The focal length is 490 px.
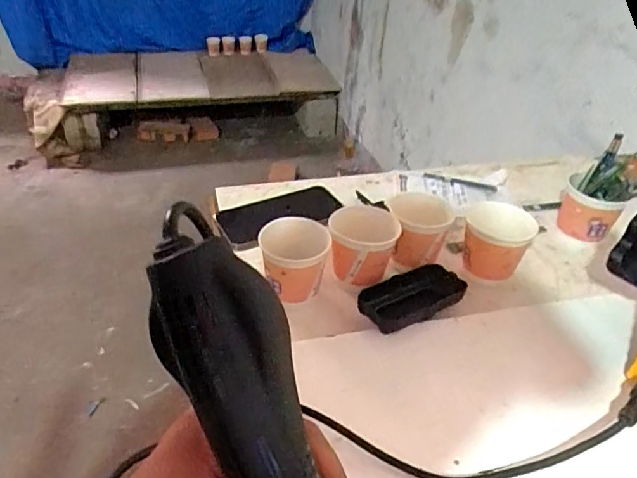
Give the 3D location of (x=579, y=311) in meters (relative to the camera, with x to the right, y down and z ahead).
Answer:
(0.257, 0.071, 0.502)

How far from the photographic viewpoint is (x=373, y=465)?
0.35m

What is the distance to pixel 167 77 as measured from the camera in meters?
2.01

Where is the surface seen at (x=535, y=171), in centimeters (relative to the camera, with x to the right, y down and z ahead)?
(34.3, -10.7, 79.2)

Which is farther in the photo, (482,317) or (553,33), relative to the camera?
(553,33)

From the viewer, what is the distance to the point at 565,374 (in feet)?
1.45

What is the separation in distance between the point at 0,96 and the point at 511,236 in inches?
102.52

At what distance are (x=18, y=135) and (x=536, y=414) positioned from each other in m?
2.20

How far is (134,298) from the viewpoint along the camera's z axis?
137.3cm

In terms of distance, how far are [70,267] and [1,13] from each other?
1.37m

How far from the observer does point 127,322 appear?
1.32 meters

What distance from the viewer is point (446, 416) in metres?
0.40

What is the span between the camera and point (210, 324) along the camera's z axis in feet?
0.58

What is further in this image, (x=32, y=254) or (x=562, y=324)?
(x=32, y=254)

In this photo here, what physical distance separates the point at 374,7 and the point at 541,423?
178.9cm

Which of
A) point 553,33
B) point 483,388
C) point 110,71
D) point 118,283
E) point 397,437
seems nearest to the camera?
point 397,437

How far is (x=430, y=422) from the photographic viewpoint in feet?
1.28

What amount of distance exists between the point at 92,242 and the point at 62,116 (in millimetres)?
711

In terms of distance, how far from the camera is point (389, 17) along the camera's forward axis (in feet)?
5.52

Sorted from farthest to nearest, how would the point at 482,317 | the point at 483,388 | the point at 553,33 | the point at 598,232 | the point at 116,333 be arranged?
the point at 116,333 > the point at 553,33 > the point at 598,232 > the point at 482,317 > the point at 483,388

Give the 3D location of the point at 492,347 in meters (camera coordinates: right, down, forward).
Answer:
(0.157, 0.098, 0.456)

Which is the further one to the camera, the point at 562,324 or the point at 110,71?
the point at 110,71

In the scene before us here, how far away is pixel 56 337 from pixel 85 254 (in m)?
0.34
